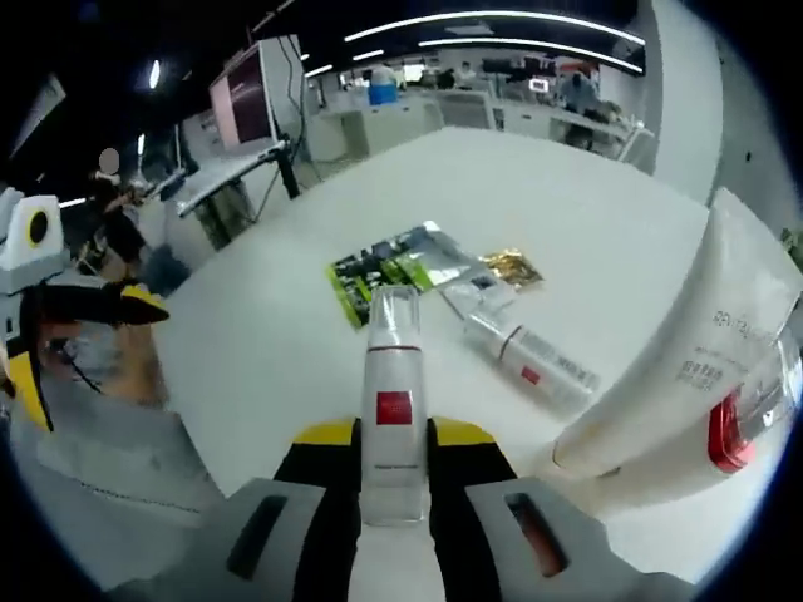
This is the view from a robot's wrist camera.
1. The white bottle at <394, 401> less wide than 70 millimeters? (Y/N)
Y
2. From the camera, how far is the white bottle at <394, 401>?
110 millimeters
